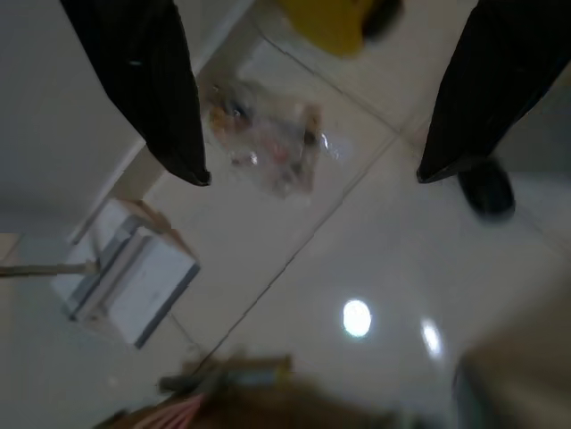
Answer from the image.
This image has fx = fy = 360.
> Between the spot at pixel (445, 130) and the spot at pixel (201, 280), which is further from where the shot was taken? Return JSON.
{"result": "spot at pixel (201, 280)"}
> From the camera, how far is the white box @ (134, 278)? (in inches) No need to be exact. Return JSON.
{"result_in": 31}
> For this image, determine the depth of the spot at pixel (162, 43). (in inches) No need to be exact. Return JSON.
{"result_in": 3}
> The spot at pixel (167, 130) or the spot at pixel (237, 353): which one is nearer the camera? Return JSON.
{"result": "spot at pixel (167, 130)"}
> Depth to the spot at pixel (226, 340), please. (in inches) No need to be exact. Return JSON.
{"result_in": 30}
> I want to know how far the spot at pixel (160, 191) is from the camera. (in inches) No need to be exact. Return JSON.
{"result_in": 32}
